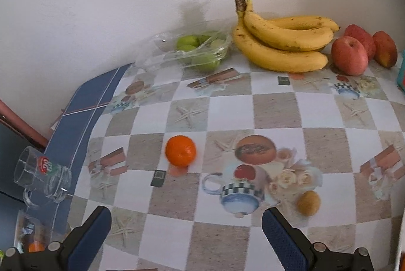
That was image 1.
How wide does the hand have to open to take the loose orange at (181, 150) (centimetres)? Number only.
3.8

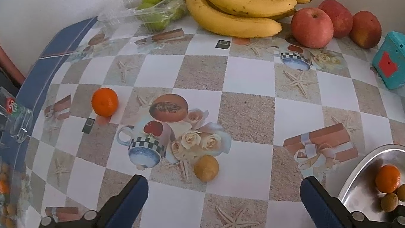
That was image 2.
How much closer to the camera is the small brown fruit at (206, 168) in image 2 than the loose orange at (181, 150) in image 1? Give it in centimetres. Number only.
4.7

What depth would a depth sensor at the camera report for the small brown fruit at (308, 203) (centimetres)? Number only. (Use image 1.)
15.1

